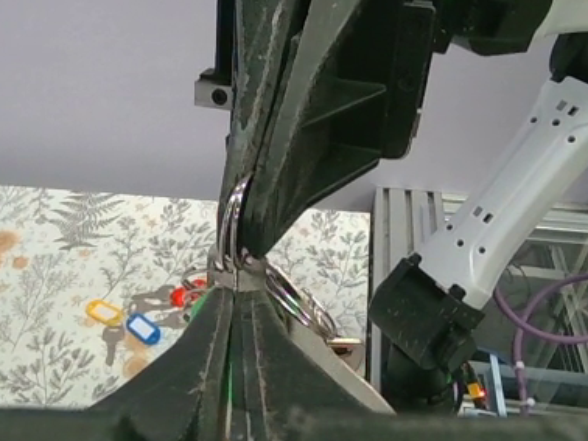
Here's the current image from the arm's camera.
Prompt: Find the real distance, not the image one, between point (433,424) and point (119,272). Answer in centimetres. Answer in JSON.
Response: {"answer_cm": 73.2}

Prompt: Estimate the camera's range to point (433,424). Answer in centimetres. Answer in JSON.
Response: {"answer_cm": 3.4}

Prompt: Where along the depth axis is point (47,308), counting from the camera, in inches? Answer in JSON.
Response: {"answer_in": 26.9}

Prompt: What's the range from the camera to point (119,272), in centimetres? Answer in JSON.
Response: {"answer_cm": 72.9}

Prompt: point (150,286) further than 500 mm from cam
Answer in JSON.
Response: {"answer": true}

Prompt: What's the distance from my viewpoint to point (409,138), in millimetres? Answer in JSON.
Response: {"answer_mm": 202}

